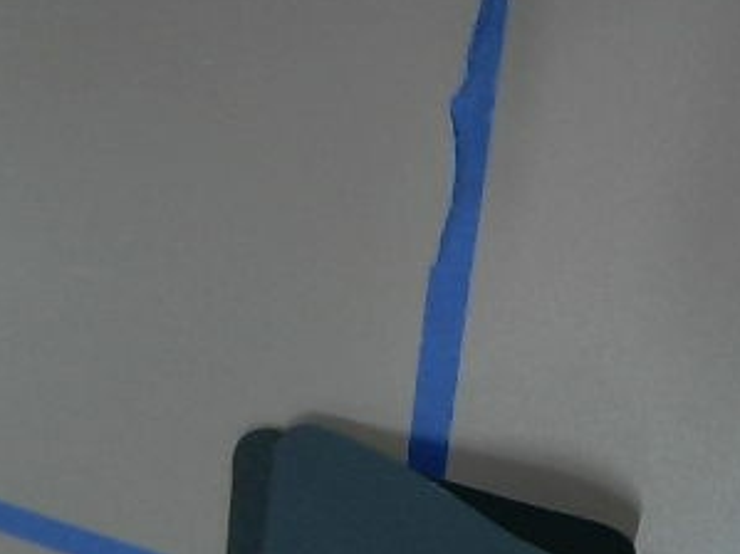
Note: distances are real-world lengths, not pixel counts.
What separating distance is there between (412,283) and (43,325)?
3.62 inches

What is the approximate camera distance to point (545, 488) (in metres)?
0.221

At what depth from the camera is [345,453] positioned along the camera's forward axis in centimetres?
23.1

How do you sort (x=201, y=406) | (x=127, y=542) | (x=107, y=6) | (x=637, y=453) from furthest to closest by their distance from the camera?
(x=127, y=542) > (x=201, y=406) > (x=107, y=6) > (x=637, y=453)

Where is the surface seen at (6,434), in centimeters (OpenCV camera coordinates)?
(-8.4, 3.7, 28.2)

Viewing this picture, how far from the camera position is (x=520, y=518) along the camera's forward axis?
0.222 meters

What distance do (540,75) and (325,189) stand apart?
49 millimetres

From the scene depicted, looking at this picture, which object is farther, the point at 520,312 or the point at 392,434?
the point at 392,434

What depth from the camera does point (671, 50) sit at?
18.6 cm

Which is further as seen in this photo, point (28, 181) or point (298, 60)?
point (28, 181)

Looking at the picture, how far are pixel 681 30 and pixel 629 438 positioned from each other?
0.076 metres

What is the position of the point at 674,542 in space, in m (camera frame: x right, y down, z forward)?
(0.058, 0.051, 0.212)

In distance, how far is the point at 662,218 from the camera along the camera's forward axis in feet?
0.639

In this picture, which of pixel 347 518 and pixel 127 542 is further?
pixel 127 542

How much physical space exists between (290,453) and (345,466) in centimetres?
1.2

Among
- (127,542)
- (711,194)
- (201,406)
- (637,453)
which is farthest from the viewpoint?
(127,542)

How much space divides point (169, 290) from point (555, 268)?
3.36 inches

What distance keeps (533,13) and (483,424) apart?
80 millimetres

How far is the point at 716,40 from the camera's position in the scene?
0.182 m

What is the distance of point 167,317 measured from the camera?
25.0cm

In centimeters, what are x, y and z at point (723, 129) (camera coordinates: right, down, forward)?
(5.9, -2.5, 18.6)

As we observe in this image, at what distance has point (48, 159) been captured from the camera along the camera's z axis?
25.1cm

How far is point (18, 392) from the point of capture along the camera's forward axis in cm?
27.6
